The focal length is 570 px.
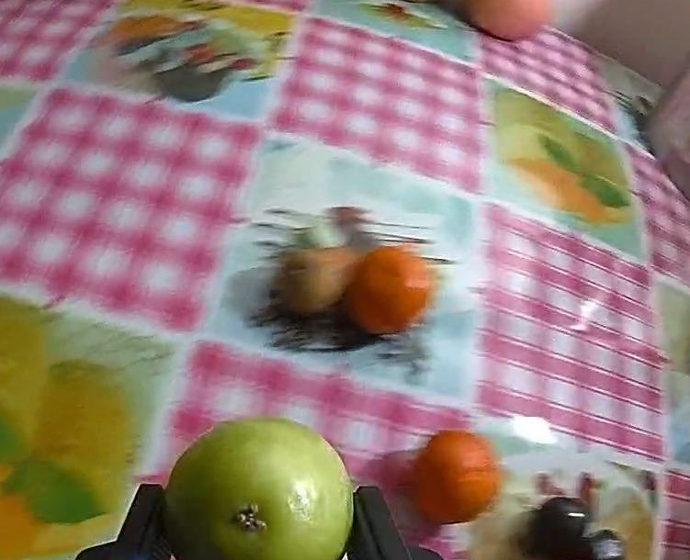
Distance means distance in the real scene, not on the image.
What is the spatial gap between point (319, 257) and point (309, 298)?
0.018 m

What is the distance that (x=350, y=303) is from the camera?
230mm

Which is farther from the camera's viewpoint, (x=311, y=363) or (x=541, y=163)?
(x=541, y=163)

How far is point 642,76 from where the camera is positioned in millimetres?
468

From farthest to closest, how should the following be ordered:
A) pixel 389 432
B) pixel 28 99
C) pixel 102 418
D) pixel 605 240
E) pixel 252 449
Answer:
pixel 605 240
pixel 28 99
pixel 389 432
pixel 102 418
pixel 252 449

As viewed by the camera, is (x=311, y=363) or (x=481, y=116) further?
(x=481, y=116)

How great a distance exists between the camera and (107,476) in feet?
0.602

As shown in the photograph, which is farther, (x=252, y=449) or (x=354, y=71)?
(x=354, y=71)

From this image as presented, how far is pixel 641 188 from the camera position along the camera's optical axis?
361 mm

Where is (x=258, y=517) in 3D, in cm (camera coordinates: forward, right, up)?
(8.6, -1.3, -3.9)

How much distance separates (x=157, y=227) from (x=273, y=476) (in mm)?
179

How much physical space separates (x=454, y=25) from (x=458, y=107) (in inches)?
4.44

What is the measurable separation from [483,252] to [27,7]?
1.061 ft

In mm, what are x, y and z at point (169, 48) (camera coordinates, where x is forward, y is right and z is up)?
(304, -98, 140)

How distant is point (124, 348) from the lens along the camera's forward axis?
8.28 inches

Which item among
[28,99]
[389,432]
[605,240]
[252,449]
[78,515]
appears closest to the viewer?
[252,449]

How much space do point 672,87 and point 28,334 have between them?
1.546ft

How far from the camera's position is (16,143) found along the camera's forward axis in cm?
24.7

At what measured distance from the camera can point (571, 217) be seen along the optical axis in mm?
320

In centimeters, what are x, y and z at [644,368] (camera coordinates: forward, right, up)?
(28.1, 16.9, -4.3)

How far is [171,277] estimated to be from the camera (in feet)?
0.761

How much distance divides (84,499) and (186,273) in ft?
0.341

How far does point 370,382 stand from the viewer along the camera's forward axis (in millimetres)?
232
